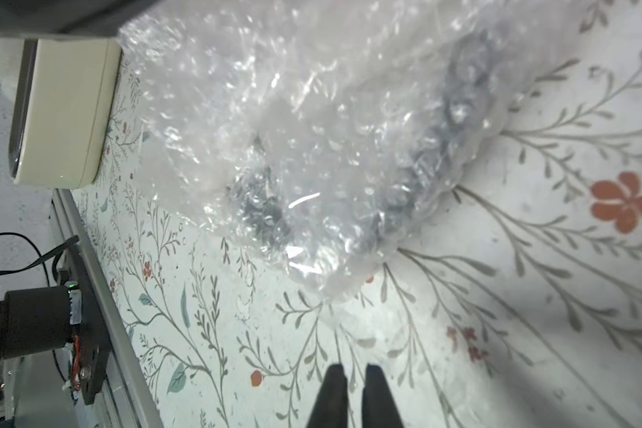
Centering the claw on the bubble wrap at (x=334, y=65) means moving it 6 millimeters left and 71 millimeters up.
The forward distance from the fingertips along the approach axis to the bubble wrap is 42 millimeters.
